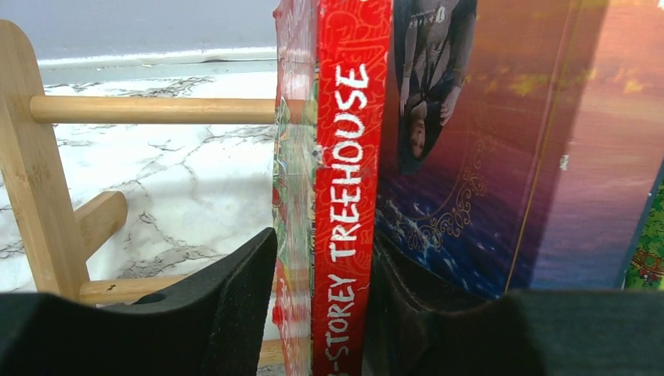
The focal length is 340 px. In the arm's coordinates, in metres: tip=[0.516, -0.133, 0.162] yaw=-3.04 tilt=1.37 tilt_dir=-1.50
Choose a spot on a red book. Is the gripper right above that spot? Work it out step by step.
Red book: pixel (333, 33)
Where the gripper would land: (318, 234)
Gap right in the picture ≈ -0.007 m, ignoring height (the point only appears right of the landing spot because of the viewpoint)
Gap up in the picture ≈ 0.009 m
Picture right, in the arm's axes = (cos(yaw), sin(yaw)) = (cos(-3.04), sin(-3.04)) = (-0.995, -0.101)
Picture up, in the arm's axes = (-sin(yaw), cos(yaw)) = (0.101, -0.995)
Move = gap right × picture right + gap up × picture up = -0.007 × (-0.995, -0.101) + 0.009 × (0.101, -0.995) = (0.008, -0.008) m
Target = tip + move = (0.516, -0.133) + (0.008, -0.008) = (0.524, -0.141) m
Length of the move = √(0.008² + (-0.008)²) = 0.011 m
Lined up (within 0.02 m)? 0.011 < 0.02, so yes
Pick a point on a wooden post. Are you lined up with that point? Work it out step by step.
Wooden post: pixel (30, 164)
Where the gripper would land: (318, 234)
Gap right in the picture ≈ -0.149 m
Gap up in the picture ≈ 0.042 m
Picture right, in the arm's axes = (cos(yaw), sin(yaw)) = (cos(-3.04), sin(-3.04)) = (-0.995, -0.101)
Picture up, in the arm's axes = (-sin(yaw), cos(yaw)) = (0.101, -0.995)
Move = gap right × picture right + gap up × picture up = -0.149 × (-0.995, -0.101) + 0.042 × (0.101, -0.995) = (0.152, -0.027) m
Target = tip + move = (0.516, -0.133) + (0.152, -0.027) = (0.668, -0.160) m
Length of the move = √(0.152² + (-0.027)²) = 0.154 m
Lined up (within 0.02 m)? 0.154 ≥ 0.02, so no
